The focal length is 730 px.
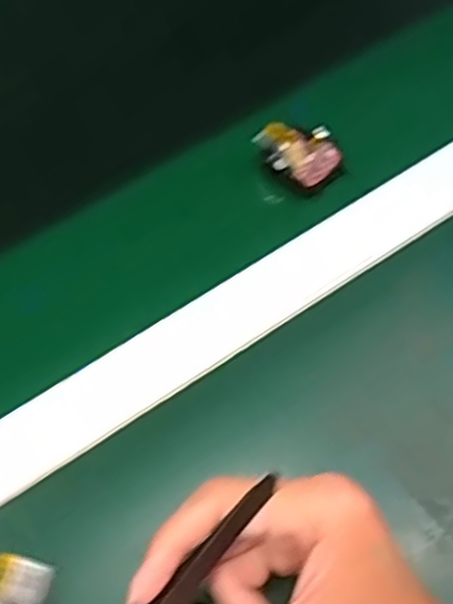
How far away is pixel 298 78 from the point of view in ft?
4.635

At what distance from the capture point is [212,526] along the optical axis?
257 millimetres

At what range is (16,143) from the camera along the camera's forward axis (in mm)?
910

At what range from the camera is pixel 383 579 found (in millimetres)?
249

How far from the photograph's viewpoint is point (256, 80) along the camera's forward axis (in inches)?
53.78

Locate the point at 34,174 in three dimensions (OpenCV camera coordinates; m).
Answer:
(-0.238, -0.150, 0.925)

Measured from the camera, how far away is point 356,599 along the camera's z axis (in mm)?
245

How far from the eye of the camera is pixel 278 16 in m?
1.365

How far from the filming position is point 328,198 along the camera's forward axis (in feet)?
1.544

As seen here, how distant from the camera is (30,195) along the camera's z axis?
0.930 meters

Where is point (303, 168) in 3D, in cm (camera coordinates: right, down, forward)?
(4.5, -7.7, 46.7)

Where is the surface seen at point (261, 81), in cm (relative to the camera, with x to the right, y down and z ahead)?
(5.7, -37.2, 137.1)
